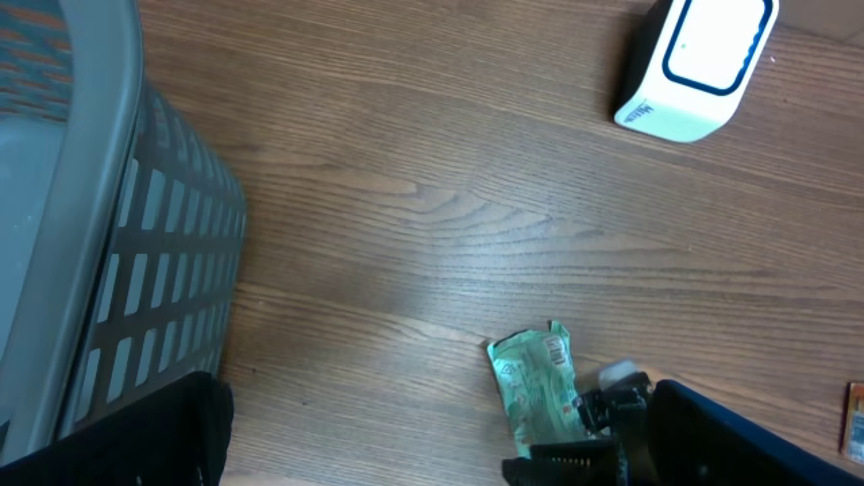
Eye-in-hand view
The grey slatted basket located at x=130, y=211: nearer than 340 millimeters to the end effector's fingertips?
Yep
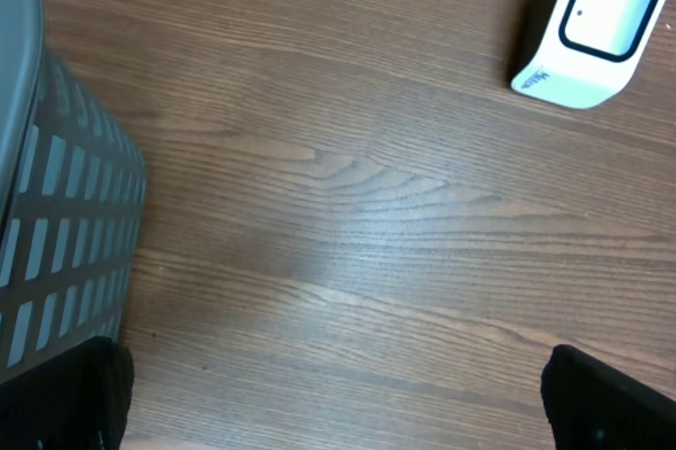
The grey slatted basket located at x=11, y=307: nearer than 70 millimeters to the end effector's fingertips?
Nope
